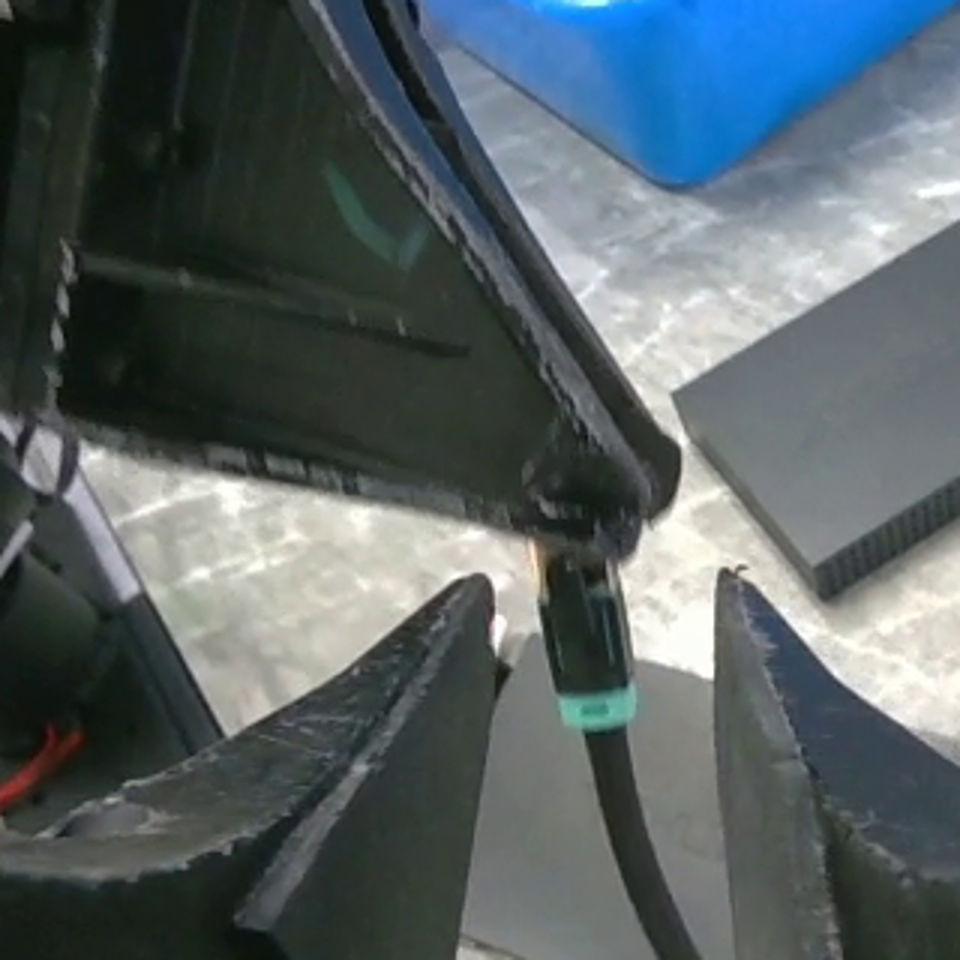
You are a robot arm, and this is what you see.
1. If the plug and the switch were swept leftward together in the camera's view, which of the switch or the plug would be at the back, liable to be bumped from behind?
The switch.
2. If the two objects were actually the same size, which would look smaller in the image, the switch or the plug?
The switch.
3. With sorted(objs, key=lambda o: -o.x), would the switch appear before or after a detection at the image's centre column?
Before.
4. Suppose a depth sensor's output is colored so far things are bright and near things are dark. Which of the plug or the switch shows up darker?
The plug.
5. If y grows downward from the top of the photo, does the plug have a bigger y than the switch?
Yes.
